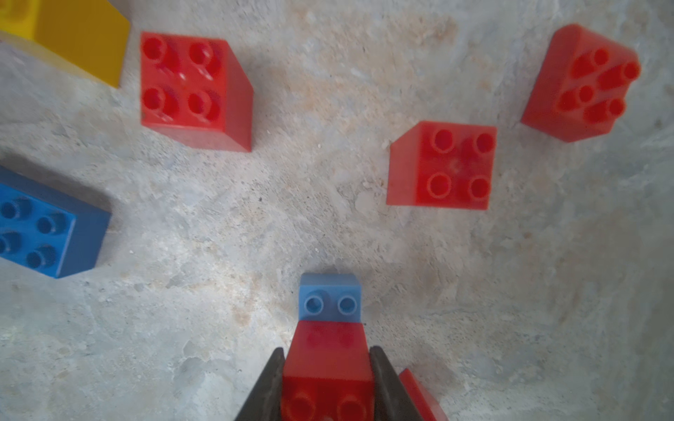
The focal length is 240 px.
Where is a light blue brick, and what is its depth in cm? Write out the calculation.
Pixel: (330, 297)
Edge pixels: (298, 297), (361, 298)
Apparent size = sqrt((361 - 298)^2 + (298 - 297)^2) = 63 px
Actual size: about 3.0 cm
Depth = focal length * actual size / apparent size = 240 * 3.0 / 63 = 11.4 cm
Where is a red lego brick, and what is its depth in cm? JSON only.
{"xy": [327, 347], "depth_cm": 9.4}
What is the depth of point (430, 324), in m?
0.14
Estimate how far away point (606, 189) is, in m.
0.14
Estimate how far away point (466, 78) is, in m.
0.13
